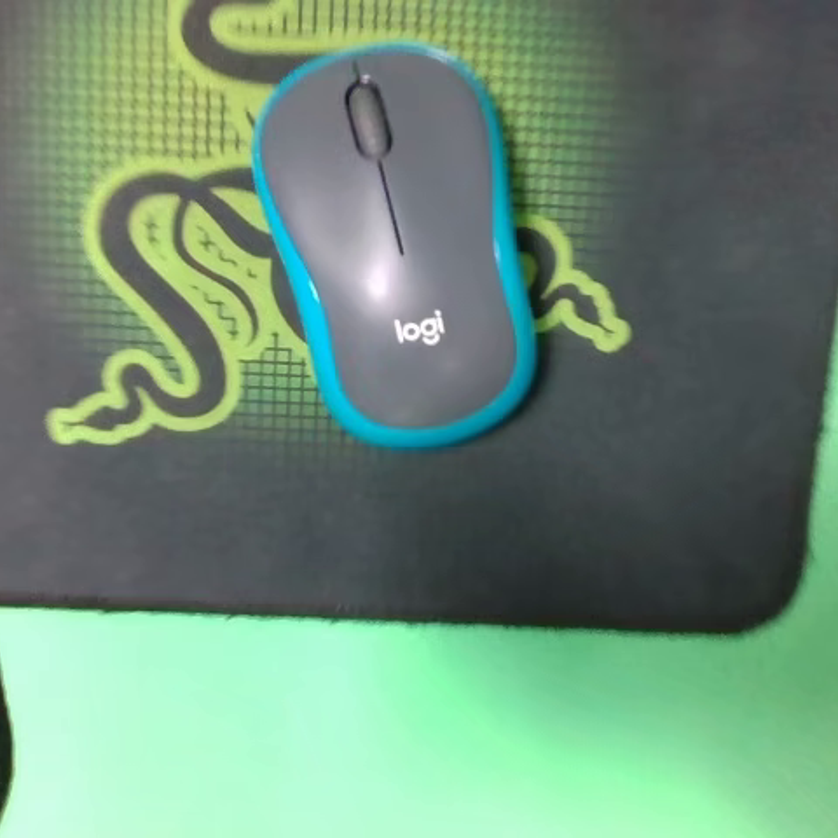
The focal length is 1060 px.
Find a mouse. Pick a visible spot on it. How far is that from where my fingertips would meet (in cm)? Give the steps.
Where the fingertips would meet: pixel (430, 683), depth ≈ 12.4 cm
Mouse: pixel (377, 147), depth ≈ 23.5 cm
Ahead = object depth - fingertip depth = 23.5 - 12.4 = 11.1 cm
Right of the fingertips ≈ -0.9 cm
Down from the fingertips ≈ -9.2 cm
Distance = sqrt(ahead^2 + right^2 + down^2) = sqrt(11.1^2 + (-0.9)^2 + (-9.2)^2) = 14.4 cm
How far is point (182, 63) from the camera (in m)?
0.258
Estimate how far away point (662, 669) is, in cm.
29.8
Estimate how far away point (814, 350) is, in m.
0.280
